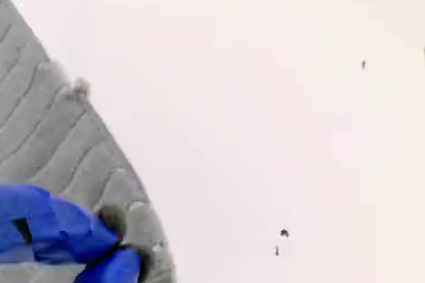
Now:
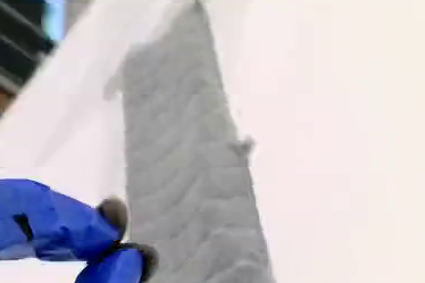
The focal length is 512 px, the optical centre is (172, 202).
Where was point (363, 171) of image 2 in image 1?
[153, 179]
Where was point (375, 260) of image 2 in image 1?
[180, 265]
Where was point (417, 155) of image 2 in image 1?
[194, 160]
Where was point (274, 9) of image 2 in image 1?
[33, 2]
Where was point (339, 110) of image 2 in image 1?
[120, 118]
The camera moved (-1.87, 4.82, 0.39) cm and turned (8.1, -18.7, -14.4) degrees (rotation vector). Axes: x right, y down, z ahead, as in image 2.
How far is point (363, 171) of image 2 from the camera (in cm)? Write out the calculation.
Match in image 1: (153, 179)
Lens distortion: small
Without the rotation = (153, 179) rotated by (-8.1, 18.7, 14.4) degrees = (320, 270)
Parallax in y = 270 - 171 = 99 px
Pixels from centre = 270 - 202 = 68 px
Depth = (focal length × move down - pixels from centre × move ahead) / parallax = (512 × 4.82 - 68 × 0.39) / 99 = (2467.84 - 26.52) / 99 = 2441.32 / 99 = 24.7 cm
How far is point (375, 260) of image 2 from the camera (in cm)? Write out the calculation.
Match in image 1: (180, 265)
Lens distortion: small
Without the rotation = (180, 265) rotated by (-8.1, 18.7, 14.4) degrees = (328, 368)
Parallax in y = 368 - 260 = 108 px
Pixels from centre = 368 - 202 = 166 px
Depth = (focal length × move down - pixels from centre × move ahead) / parallax = (512 × 4.82 - 166 × 0.39) / 108 = (2467.84 - 64.74) / 108 = 2403.1 / 108 = 22.3 cm
